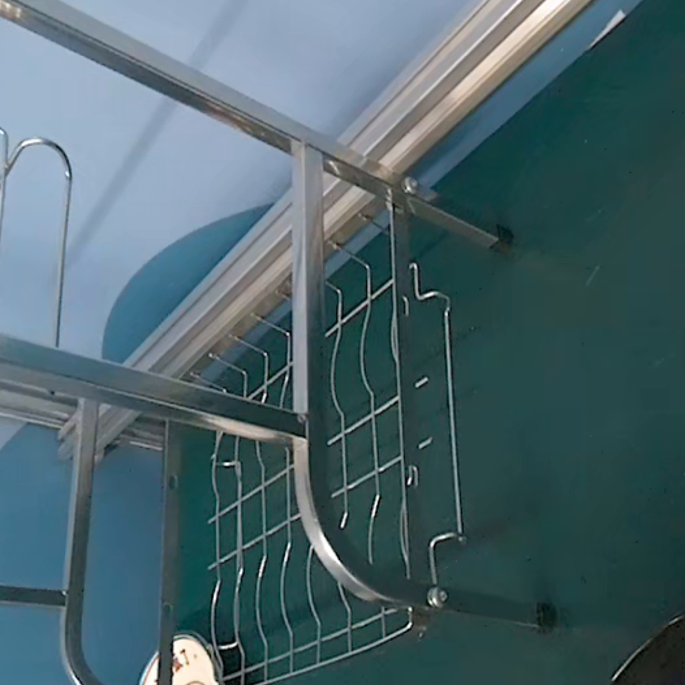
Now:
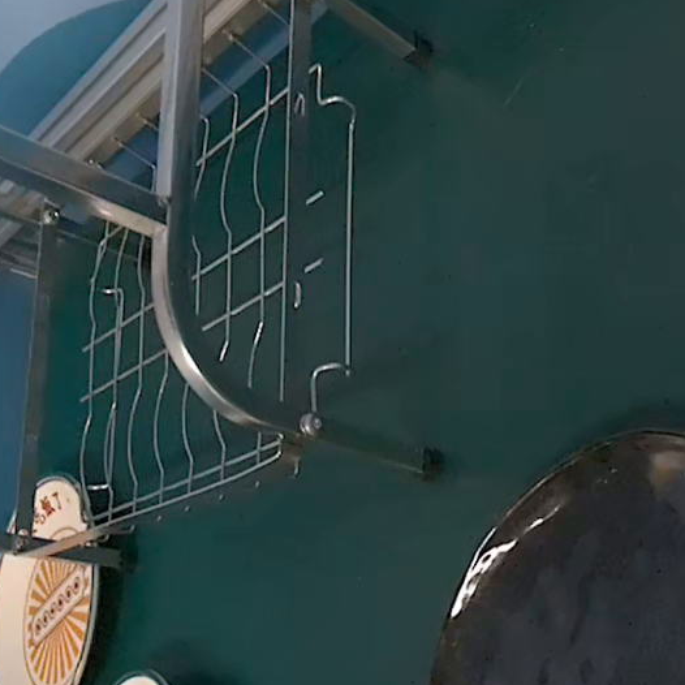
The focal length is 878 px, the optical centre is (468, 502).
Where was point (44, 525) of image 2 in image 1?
[176, 683]
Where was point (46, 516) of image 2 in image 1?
[176, 673]
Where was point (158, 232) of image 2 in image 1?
[297, 443]
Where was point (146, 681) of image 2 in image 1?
out of view
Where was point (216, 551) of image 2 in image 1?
out of view
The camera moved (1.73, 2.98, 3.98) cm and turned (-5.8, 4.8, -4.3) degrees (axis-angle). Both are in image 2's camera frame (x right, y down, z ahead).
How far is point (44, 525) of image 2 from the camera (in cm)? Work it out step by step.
In image 1: (176, 683)
Lens distortion: small, but non-square pixels can throw off triangulation
Depth by eye ~ 73.9 cm
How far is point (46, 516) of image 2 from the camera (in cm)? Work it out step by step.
In image 1: (176, 673)
Lens distortion: small, but non-square pixels can throw off triangulation
Depth by eye ~ 73.8 cm
